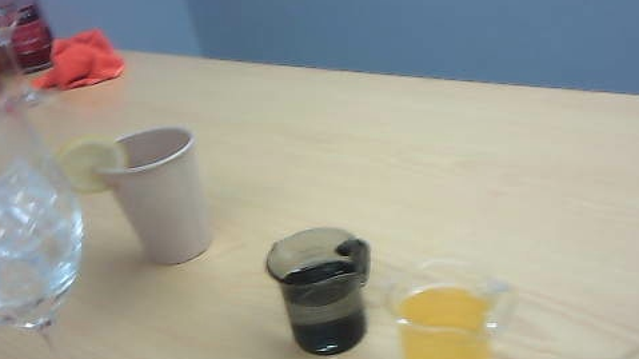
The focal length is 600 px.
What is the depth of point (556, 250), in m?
0.441
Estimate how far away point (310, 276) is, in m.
0.376
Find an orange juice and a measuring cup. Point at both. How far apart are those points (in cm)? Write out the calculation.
Orange juice: at (444, 339), depth ≈ 31.2 cm
Measuring cup: at (450, 306), depth ≈ 34.1 cm
Offset across the image ≈ 1.5 cm
Depth offset = 34.1 − 31.2 = 2.9 cm
Straight-line distance = √(offset across the image² + depth offset²) = √(1.5² + 2.9²) = 3.3 cm
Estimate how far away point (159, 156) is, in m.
0.497
